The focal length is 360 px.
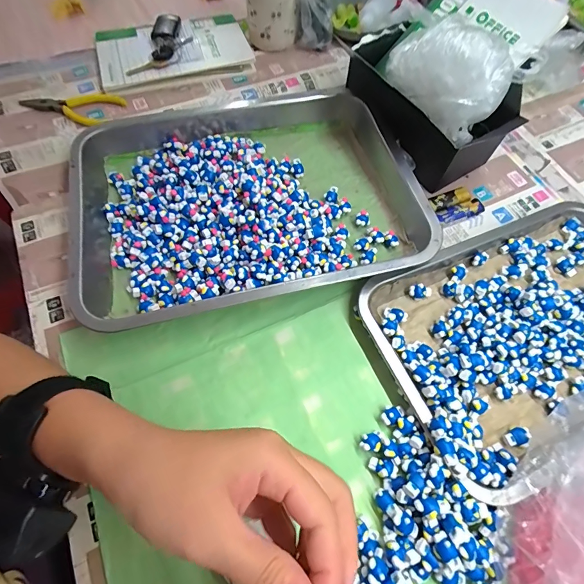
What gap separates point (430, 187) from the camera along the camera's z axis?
42.9 centimetres

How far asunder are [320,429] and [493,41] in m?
0.376

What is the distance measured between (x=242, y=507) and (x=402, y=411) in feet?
0.601

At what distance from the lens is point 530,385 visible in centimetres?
31.9

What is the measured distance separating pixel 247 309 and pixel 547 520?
283 millimetres

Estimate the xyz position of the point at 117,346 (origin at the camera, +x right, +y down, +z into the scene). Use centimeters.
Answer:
(-16.4, 5.1, 33.3)

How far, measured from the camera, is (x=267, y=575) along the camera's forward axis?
0.510ft

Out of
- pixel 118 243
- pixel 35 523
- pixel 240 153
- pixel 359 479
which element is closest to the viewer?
pixel 35 523

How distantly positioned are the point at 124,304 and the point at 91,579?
21.7cm

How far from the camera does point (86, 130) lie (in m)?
0.422

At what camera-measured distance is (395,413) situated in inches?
11.87

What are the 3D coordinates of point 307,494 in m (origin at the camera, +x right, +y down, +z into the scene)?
(0.007, 0.094, 0.165)

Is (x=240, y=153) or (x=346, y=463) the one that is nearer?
(x=346, y=463)

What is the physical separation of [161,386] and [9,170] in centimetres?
32.9

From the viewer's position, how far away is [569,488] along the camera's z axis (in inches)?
9.65

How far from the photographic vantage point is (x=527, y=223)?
390mm

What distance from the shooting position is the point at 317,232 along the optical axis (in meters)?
0.368

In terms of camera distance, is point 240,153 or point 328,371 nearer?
point 328,371

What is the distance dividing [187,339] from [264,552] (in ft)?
0.687

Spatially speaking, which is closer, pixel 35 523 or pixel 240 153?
pixel 35 523

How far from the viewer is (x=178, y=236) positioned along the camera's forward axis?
373mm

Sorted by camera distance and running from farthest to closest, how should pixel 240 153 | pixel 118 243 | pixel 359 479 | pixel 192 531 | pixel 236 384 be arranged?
pixel 240 153 > pixel 118 243 > pixel 236 384 > pixel 359 479 > pixel 192 531

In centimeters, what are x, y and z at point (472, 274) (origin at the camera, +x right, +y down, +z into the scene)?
(19.1, -1.8, 37.6)
